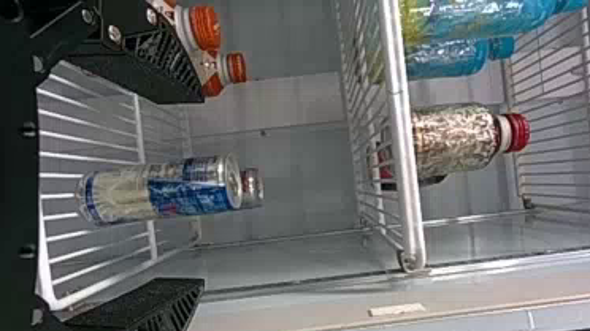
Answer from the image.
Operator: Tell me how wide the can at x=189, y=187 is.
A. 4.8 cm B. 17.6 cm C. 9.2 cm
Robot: A
